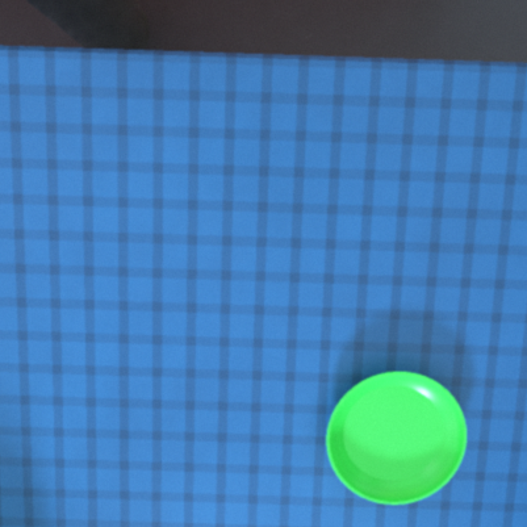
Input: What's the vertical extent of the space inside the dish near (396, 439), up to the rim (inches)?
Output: Approx. 0.3 inches.
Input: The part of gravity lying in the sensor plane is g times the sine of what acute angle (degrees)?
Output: Approx. 6 deg.
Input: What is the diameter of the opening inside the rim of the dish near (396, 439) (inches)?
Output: Approx. 2.3 inches.
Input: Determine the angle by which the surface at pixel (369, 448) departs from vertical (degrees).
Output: Approx. 90 deg.
